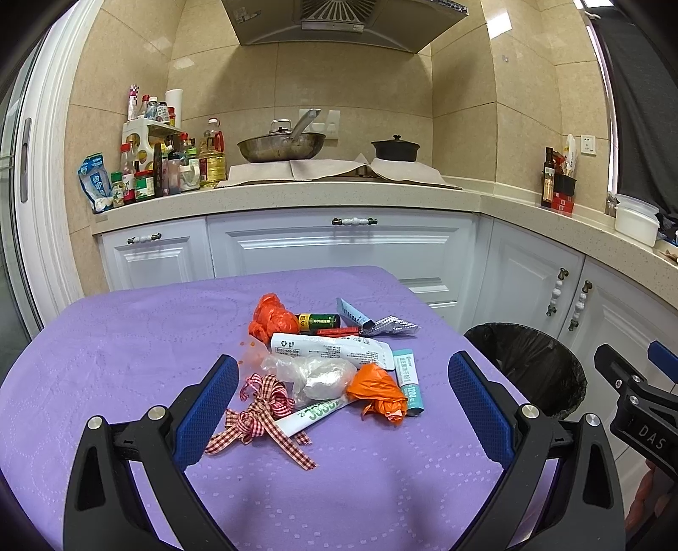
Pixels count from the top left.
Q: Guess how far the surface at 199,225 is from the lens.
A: 23.0 inches.
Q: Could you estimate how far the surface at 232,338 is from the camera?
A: 12.3 inches.
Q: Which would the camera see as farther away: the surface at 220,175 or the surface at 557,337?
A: The surface at 220,175.
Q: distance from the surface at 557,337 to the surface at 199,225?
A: 36.5 inches.
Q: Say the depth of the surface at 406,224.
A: 27.2 inches.
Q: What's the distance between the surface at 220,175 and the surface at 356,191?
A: 22.1 inches.
